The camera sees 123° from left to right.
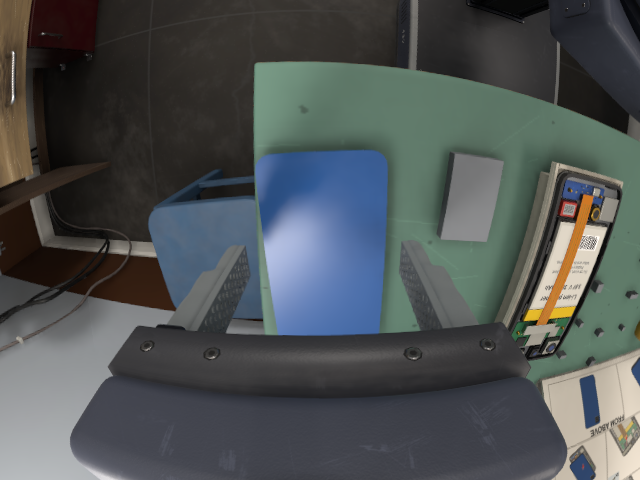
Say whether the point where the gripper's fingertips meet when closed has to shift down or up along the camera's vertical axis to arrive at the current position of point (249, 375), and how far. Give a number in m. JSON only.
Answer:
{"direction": "down", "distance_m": 0.021}

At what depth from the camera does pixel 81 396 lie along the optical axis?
0.447 m

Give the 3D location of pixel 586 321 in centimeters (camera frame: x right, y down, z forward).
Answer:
(28.9, 8.8, 22.4)

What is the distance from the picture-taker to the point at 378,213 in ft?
0.574

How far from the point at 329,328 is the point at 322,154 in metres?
0.124

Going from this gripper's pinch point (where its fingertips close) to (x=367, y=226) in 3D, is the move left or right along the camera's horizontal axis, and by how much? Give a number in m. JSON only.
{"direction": "right", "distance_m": 0.027}

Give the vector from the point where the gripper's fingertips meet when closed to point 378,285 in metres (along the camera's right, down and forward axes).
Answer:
(0.037, 0.020, 0.033)

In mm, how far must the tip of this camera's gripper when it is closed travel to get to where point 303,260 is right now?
29

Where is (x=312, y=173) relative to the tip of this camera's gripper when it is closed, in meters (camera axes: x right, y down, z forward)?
(-0.006, -0.048, 0.003)

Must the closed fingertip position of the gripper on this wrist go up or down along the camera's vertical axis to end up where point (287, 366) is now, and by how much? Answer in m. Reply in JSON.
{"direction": "down", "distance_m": 0.019}

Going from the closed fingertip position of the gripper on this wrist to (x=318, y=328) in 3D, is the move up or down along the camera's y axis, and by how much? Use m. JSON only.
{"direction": "down", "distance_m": 0.055}

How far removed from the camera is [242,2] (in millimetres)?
747

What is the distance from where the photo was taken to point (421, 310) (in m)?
0.119

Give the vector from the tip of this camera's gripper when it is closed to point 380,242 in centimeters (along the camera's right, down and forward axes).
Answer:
(3.6, -0.9, 1.9)

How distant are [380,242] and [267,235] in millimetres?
70

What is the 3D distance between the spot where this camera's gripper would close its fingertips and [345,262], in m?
0.030

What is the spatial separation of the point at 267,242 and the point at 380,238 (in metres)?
0.070

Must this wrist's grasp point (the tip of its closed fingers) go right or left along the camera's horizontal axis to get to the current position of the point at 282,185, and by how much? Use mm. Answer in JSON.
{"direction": "left", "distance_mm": 24}

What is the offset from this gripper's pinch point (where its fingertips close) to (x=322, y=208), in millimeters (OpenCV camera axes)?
(0, -29, 12)

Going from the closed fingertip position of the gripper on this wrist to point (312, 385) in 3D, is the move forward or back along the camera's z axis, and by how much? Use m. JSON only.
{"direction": "back", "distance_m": 0.103}
